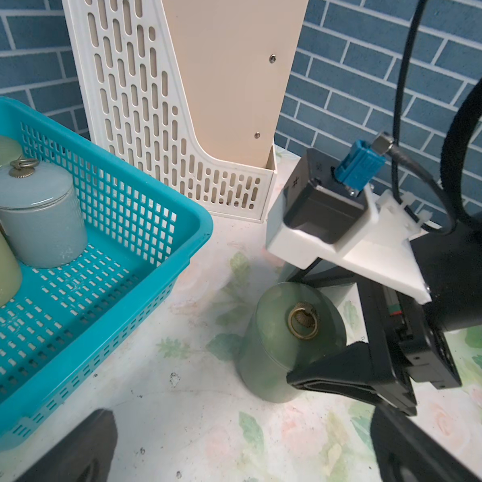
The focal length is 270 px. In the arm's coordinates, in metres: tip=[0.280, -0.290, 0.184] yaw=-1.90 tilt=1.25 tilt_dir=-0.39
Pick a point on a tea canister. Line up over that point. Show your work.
Tea canister: pixel (27, 192)
Spot straight below the gripper: below the image
Error right in the image ≈ -0.197 m
Error up in the image ≈ 0.194 m
Image right, in the arm's axes = (cos(yaw), sin(yaw)) = (cos(-1.90), sin(-1.90)) = (-0.323, -0.946)
Image up, in the arm's axes = (-sin(yaw), cos(yaw)) = (0.946, -0.323)
Move = error right * image right + error up * image up = -0.197 * (-0.323, -0.946) + 0.194 * (0.946, -0.323) = (0.247, 0.124) m
Target = tip + move = (0.280, -0.290) + (0.247, 0.124) = (0.527, -0.166) m
Distance to move = sqrt(0.247^2 + 0.124^2) = 0.276 m
Lined up to begin with (within 0.02 m)? 0.276 >= 0.02, so no
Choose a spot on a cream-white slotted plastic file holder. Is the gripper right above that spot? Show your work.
Cream-white slotted plastic file holder: pixel (137, 112)
Spot straight below the gripper: below the image
Error right in the image ≈ -0.126 m
Error up in the image ≈ 0.326 m
Image right, in the arm's axes = (cos(yaw), sin(yaw)) = (cos(-1.90), sin(-1.90)) = (-0.323, -0.946)
Image up, in the arm's axes = (-sin(yaw), cos(yaw)) = (0.946, -0.323)
Move = error right * image right + error up * image up = -0.126 * (-0.323, -0.946) + 0.326 * (0.946, -0.323) = (0.349, 0.014) m
Target = tip + move = (0.280, -0.290) + (0.349, 0.014) = (0.629, -0.276) m
Distance to move = sqrt(0.349^2 + 0.014^2) = 0.349 m
Lined up (within 0.02 m)? 0.349 >= 0.02, so no
